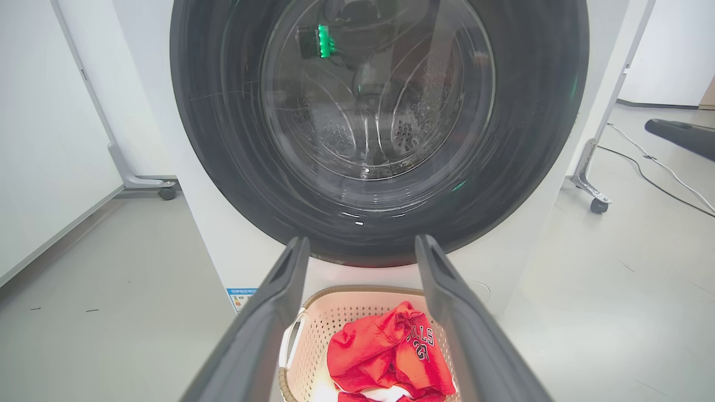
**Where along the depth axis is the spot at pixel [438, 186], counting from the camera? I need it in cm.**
39.5 cm

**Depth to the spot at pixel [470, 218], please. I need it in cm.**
38.0 cm

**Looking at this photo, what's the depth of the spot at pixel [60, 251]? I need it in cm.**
79.3 cm

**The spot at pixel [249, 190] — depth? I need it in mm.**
367 mm

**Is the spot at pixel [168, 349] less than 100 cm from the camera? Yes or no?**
Yes

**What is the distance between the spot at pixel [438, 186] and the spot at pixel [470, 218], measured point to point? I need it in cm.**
6.3 cm

